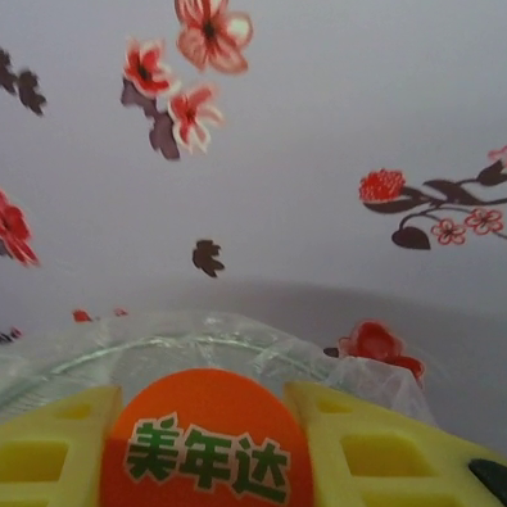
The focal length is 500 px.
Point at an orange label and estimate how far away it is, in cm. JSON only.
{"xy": [206, 446], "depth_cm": 6.8}
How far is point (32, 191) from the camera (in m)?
0.521
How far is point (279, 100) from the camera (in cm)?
33.7
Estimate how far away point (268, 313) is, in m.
0.451
